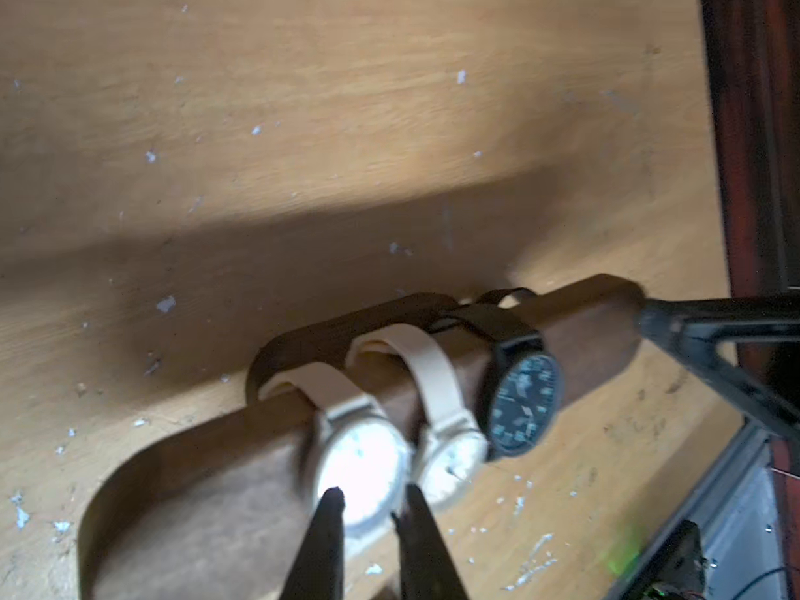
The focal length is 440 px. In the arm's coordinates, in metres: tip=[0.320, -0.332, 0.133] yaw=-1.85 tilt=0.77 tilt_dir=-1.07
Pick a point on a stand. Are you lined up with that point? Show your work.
Stand: pixel (196, 512)
Where the gripper would land if it went straight down: (315, 469)
Error right in the image ≈ -0.028 m
Error up in the image ≈ -0.005 m
Image right, in the arm's axes = (cos(yaw), sin(yaw)) = (cos(-1.85), sin(-1.85)) = (-0.276, -0.961)
Image up, in the arm's axes = (-sin(yaw), cos(yaw)) = (0.961, -0.276)
Move = error right · image right + error up · image up = -0.028 · (-0.276, -0.961) + (-0.005) · (0.961, -0.276) = (0.003, 0.028) m
New position = tip + move = (0.320, -0.332) + (0.003, 0.028) = (0.323, -0.304) m
Distance to move = √(0.003² + 0.028²) = 0.028 m
Lined up (within 0.02 m)? 0.028 ≥ 0.02, so no
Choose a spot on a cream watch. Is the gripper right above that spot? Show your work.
Cream watch: pixel (359, 469)
Where the gripper would land if it went straight down: (315, 469)
Error right in the image ≈ 0.013 m
Error up in the image ≈ -0.002 m
Image right, in the arm's axes = (cos(yaw), sin(yaw)) = (cos(-1.85), sin(-1.85)) = (-0.276, -0.961)
Image up, in the arm's axes = (-sin(yaw), cos(yaw)) = (0.961, -0.276)
Move = error right · image right + error up · image up = 0.013 · (-0.276, -0.961) + (-0.002) · (0.961, -0.276) = (-0.006, -0.012) m
New position = tip + move = (0.320, -0.332) + (-0.006, -0.012) = (0.314, -0.344) m
Distance to move = √((-0.006)² + (-0.012)²) = 0.013 m
Lined up (within 0.02 m)? 0.013 < 0.02, so yes
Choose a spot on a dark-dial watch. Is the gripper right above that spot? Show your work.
Dark-dial watch: pixel (526, 404)
Where the gripper would land if it went straight down: (315, 469)
Error right in the image ≈ 0.087 m
Error up in the image ≈ 0.003 m
Image right, in the arm's axes = (cos(yaw), sin(yaw)) = (cos(-1.85), sin(-1.85)) = (-0.276, -0.961)
Image up, in the arm's axes = (-sin(yaw), cos(yaw)) = (0.961, -0.276)
Move = error right · image right + error up · image up = 0.087 · (-0.276, -0.961) + 0.003 · (0.961, -0.276) = (-0.021, -0.084) m
New position = tip + move = (0.320, -0.332) + (-0.021, -0.084) = (0.299, -0.416) m
Distance to move = √((-0.021)² + (-0.084)²) = 0.087 m
Lined up (within 0.02 m)? 0.087 ≥ 0.02, so no
